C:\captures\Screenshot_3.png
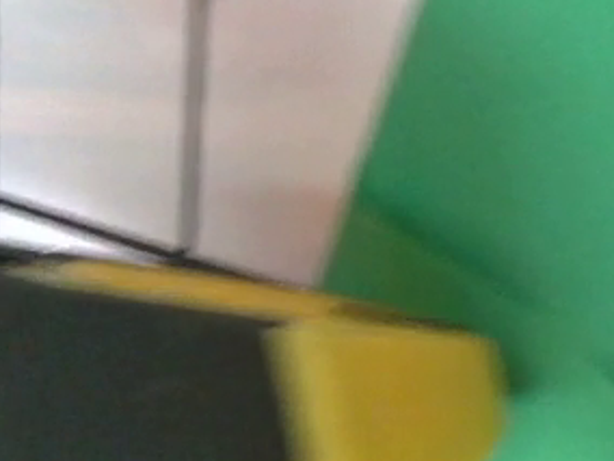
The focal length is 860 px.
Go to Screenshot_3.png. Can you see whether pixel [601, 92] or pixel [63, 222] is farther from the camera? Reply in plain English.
Pixel [63, 222], it's more distant.
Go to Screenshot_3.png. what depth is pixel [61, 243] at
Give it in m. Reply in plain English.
I'd estimate 0.235 metres.
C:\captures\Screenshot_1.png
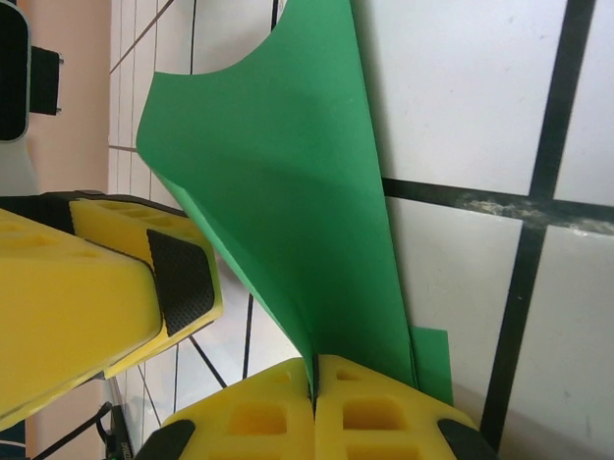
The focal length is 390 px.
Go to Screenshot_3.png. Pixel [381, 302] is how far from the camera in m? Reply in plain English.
Estimated at 0.147 metres.
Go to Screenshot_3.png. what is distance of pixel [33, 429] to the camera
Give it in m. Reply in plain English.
0.092 metres, roughly.
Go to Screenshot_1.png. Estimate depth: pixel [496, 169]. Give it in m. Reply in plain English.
I'd say 0.068 metres.
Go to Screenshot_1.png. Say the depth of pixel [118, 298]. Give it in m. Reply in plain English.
That's 0.076 metres.
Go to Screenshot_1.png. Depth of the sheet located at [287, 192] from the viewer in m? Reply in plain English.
The sheet located at [287, 192] sits about 0.110 metres away.
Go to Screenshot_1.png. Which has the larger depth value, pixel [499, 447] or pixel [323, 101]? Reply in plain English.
Pixel [323, 101] is the more distant one.
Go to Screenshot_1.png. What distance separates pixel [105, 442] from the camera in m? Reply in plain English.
0.448 metres from the camera.
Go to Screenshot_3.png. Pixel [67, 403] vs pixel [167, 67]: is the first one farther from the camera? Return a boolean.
False
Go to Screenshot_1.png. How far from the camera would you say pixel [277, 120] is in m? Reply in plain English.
0.114 metres, roughly.
